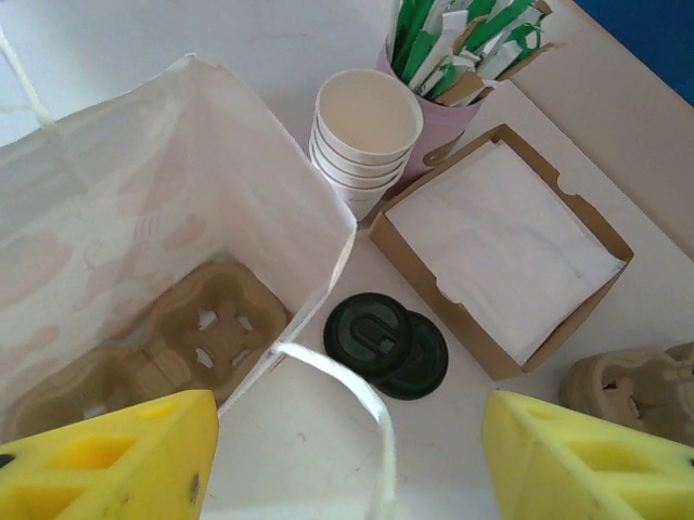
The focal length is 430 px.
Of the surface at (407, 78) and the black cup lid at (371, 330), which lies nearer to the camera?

surface at (407, 78)

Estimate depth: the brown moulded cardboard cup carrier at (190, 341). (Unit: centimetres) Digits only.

38.8

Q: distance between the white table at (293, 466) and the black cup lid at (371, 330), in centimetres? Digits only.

13.8

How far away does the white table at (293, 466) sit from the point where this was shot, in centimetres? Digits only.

37.1

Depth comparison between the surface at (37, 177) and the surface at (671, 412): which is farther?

surface at (671, 412)

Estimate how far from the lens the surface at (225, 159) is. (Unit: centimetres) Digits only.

25.1

